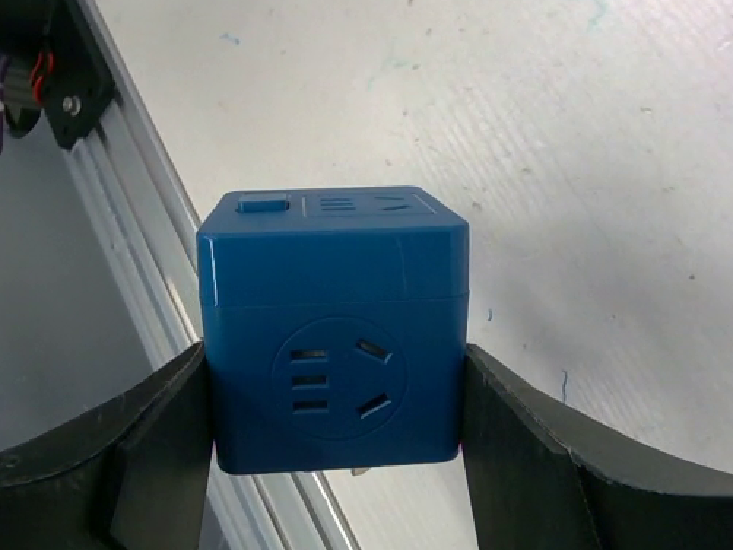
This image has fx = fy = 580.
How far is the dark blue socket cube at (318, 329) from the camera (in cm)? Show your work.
Physical size ≈ 5.8 cm
Endpoints: (205, 335), (464, 322)
Size in the image = sqrt((464 - 205)^2 + (335 - 322)^2) = 259 px
Depth = focal length * physical size / size in the image = 580 * 5.8 / 259 = 13.0 cm
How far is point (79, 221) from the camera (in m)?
0.423
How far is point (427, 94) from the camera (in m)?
0.256
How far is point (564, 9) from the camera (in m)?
0.220
